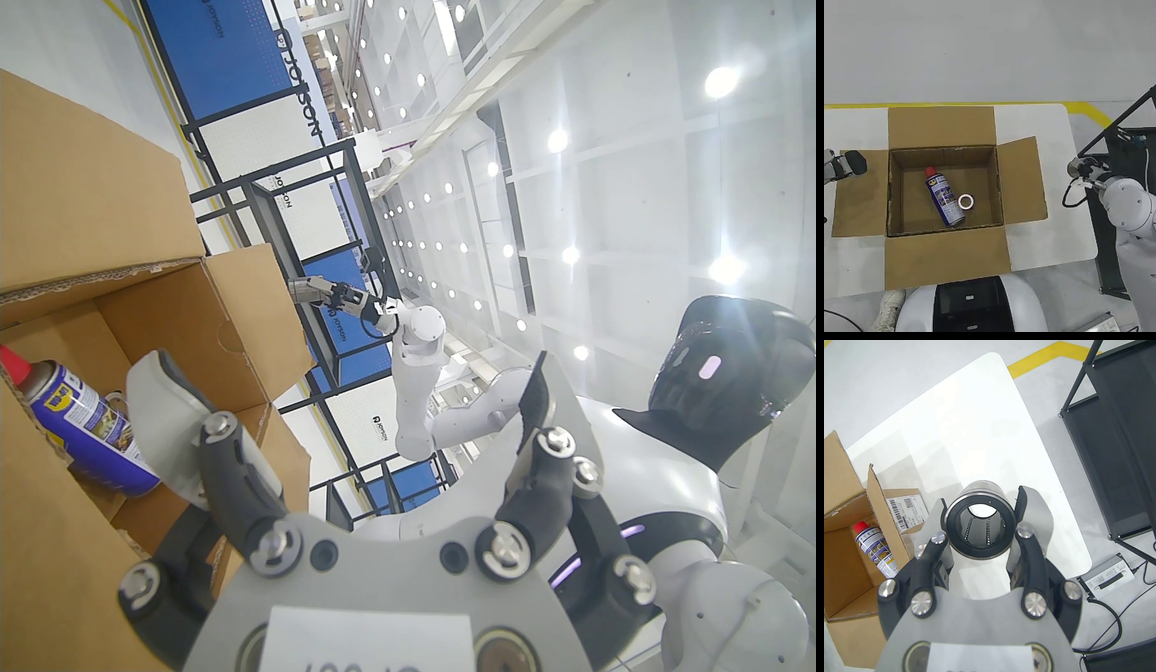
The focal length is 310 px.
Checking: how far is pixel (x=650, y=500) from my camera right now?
roughly 35.2cm
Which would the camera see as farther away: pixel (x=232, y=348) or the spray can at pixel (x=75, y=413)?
pixel (x=232, y=348)
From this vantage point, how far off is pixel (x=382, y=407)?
roughly 357.9cm
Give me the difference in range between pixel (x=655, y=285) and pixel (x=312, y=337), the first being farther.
roughly 286.0cm
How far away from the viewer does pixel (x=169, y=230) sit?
roughly 30.1cm
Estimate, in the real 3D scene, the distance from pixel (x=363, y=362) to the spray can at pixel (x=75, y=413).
roughly 296.3cm
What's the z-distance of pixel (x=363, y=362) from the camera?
roughly 320.1cm
